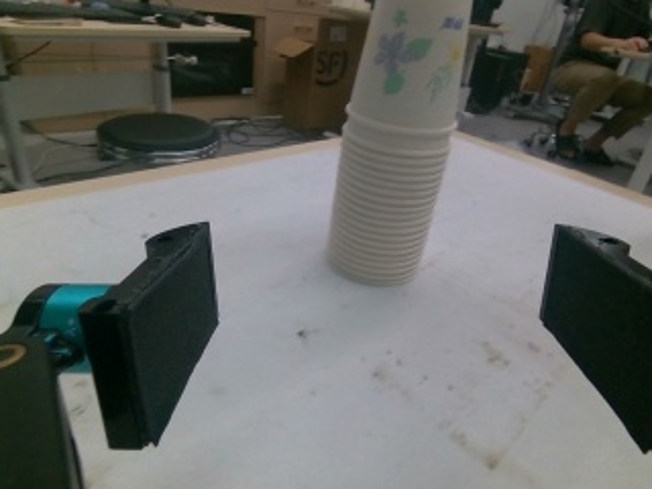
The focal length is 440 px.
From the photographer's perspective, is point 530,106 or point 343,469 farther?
point 530,106

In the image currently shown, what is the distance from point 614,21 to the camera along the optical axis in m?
2.486

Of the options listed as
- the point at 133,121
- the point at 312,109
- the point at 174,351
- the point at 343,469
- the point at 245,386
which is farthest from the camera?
the point at 312,109

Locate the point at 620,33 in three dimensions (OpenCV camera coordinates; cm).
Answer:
(171.7, -123.0, 249.4)

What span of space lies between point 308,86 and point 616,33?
1825 mm

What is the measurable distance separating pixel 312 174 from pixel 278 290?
0.721 feet

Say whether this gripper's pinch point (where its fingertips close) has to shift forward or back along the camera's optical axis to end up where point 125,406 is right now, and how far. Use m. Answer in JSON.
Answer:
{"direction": "back", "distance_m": 0.042}

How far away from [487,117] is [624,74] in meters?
1.115

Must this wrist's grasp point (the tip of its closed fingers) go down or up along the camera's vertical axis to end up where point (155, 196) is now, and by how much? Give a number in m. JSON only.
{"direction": "up", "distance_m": 0.049}

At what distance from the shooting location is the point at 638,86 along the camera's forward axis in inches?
105.82

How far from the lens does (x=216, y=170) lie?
46.7 centimetres

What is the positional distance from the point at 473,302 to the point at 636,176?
8.795ft

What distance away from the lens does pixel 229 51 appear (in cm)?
253.5

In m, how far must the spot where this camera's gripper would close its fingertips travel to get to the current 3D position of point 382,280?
0.199

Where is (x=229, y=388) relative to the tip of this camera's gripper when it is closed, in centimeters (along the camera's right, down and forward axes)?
(-6.2, 6.5, 10.7)

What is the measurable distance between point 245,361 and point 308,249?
0.128 meters

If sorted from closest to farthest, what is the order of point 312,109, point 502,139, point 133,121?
1. point 133,121
2. point 312,109
3. point 502,139

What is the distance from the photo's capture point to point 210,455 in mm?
187

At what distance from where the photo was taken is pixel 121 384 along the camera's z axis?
0.069 metres

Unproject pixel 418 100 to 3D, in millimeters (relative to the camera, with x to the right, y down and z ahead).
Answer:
(53, -83, 251)

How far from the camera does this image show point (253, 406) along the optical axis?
8.32 inches

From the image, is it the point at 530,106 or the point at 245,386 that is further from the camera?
the point at 530,106

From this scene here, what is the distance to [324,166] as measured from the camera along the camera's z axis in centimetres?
51.6

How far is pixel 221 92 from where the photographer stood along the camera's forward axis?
8.610ft

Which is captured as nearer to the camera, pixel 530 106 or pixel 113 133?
pixel 113 133

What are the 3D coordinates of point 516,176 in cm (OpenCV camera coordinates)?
(24.9, -8.9, 56.7)

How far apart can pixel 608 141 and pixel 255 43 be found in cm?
264.6
